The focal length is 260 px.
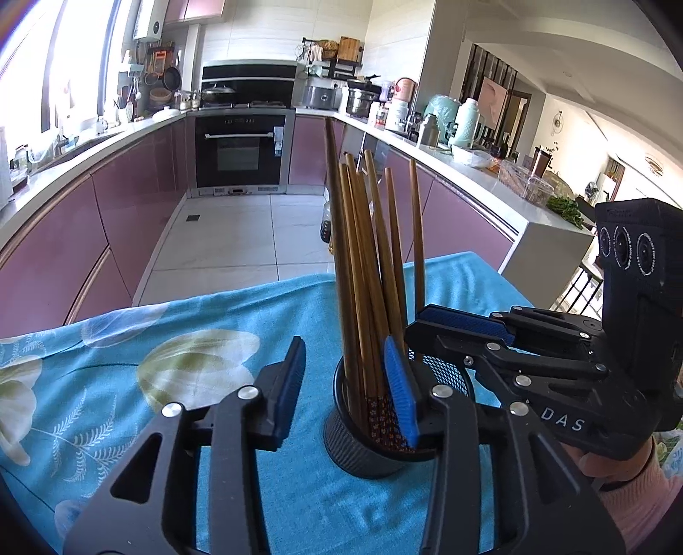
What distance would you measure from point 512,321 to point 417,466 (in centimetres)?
15.1

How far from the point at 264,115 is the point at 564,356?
7.393 ft

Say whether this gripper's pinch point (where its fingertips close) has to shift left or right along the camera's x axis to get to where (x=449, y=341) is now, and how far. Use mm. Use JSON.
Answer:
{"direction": "right", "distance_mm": 53}

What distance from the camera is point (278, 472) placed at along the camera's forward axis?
0.160 metres

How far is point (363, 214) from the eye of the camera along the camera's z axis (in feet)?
0.491

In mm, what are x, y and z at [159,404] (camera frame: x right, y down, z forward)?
(-167, 117, 173)

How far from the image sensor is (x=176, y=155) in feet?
5.150

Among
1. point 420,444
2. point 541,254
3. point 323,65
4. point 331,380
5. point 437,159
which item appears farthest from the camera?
point 323,65

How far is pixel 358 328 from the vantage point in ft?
0.493

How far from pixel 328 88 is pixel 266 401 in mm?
2516

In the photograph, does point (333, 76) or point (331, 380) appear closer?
point (331, 380)

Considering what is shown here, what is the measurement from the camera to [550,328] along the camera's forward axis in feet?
0.377

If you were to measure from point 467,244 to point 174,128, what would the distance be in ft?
6.542

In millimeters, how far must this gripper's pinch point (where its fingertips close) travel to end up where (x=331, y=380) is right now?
127

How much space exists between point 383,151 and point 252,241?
0.991 m

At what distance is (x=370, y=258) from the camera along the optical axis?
15.1 centimetres

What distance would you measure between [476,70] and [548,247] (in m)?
3.329

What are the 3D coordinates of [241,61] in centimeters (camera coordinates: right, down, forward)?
(-93.7, -195.6, 166.6)

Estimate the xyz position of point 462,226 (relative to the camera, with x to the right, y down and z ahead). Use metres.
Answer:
(0.369, -0.153, 0.754)

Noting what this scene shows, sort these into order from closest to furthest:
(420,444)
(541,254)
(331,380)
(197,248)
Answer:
(420,444), (331,380), (541,254), (197,248)

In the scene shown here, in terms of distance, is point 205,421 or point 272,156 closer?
point 205,421

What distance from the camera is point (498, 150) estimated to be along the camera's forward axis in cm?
217.9

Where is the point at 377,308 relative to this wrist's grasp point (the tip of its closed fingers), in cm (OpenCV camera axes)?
(2.0, -1.6, 2.2)

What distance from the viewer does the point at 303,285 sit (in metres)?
0.318

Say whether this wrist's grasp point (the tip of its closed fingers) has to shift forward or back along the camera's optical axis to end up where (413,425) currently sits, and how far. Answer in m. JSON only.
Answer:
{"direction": "back", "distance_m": 0.064}

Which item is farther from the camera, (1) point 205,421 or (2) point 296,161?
(2) point 296,161

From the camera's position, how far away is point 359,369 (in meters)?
0.147
